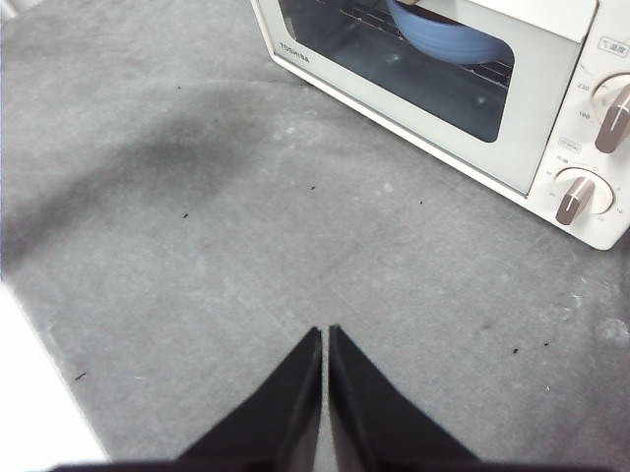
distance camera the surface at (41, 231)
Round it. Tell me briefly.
Somewhere near 17 in.

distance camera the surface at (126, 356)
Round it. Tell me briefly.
Somewhere near 14 in.

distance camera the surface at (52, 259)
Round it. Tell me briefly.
Somewhere near 16 in.

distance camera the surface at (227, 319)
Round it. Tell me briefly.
Somewhere near 14 in.

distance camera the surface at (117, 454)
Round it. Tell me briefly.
Somewhere near 12 in.

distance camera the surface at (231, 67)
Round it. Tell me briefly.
Somewhere near 20 in.

